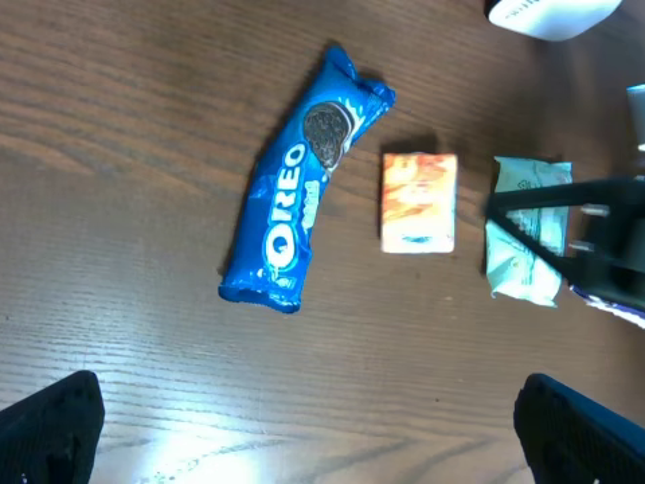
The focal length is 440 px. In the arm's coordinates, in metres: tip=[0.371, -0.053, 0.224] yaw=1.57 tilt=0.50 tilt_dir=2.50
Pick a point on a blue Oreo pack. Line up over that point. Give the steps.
Blue Oreo pack: pixel (347, 101)
Going straight down, the gripper lands at: (206, 270)
Offset right in the image ~ 0.093 m
Offset up in the image ~ 0.119 m
Image right, in the arm's axes = (cos(yaw), sin(yaw)) = (cos(1.57), sin(1.57)) = (0.001, 1.000)
Image up, in the arm's axes = (-sin(yaw), cos(yaw)) = (-1.000, 0.001)
Move = offset right * image right + offset up * image up = 0.093 * (0.001, 1.000) + 0.119 * (-1.000, 0.001) = (-0.119, 0.093) m
New position = tip + move = (0.371, -0.053) + (-0.119, 0.093) = (0.252, 0.040) m
Distance to move = sqrt((-0.119)**2 + 0.093**2) = 0.151 m
Lined up already (within 0.02 m)? 0.151 >= 0.02, so no
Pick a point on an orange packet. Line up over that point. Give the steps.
Orange packet: pixel (418, 192)
Going straight down, the gripper lands at: (206, 270)
Offset right in the image ~ 0.155 m
Offset up in the image ~ 0.058 m
Image right, in the arm's axes = (cos(yaw), sin(yaw)) = (cos(1.57), sin(1.57)) = (0.001, 1.000)
Image up, in the arm's axes = (-sin(yaw), cos(yaw)) = (-1.000, 0.001)
Move = offset right * image right + offset up * image up = 0.155 * (0.001, 1.000) + 0.058 * (-1.000, 0.001) = (-0.058, 0.155) m
New position = tip + move = (0.371, -0.053) + (-0.058, 0.155) = (0.313, 0.102) m
Distance to move = sqrt((-0.058)**2 + 0.155**2) = 0.165 m
Lined up already (within 0.02 m)? 0.165 >= 0.02, so no
